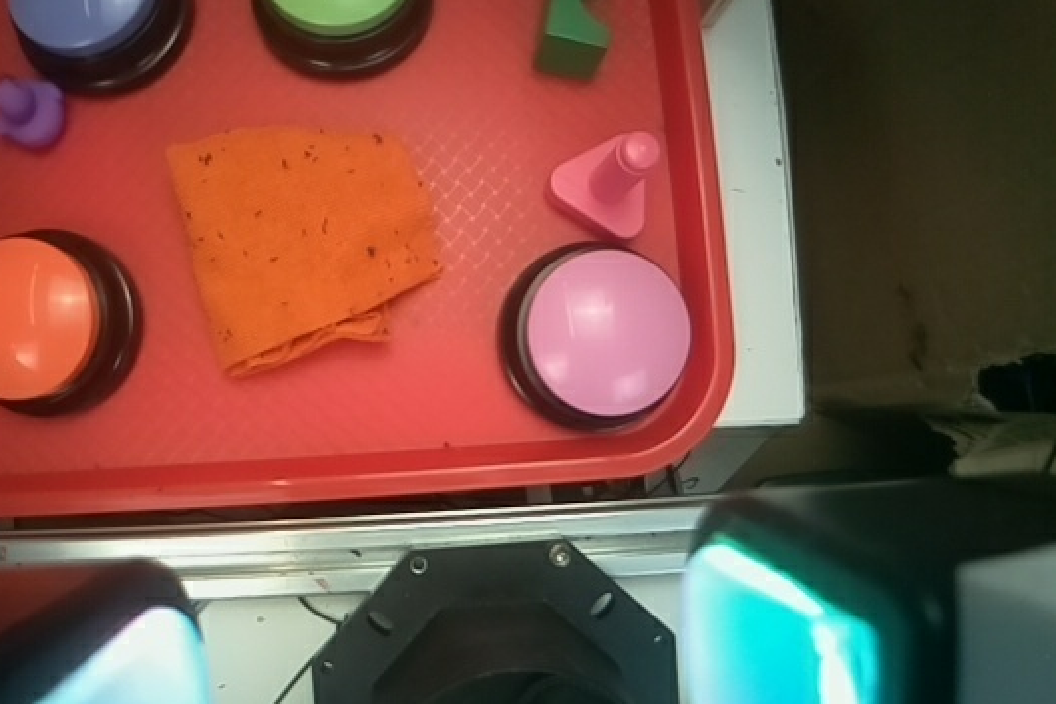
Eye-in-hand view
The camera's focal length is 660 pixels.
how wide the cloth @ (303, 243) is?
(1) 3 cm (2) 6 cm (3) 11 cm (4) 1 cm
3
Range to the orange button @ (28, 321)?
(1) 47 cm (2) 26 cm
2
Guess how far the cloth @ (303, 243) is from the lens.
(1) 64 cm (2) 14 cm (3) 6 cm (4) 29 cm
4
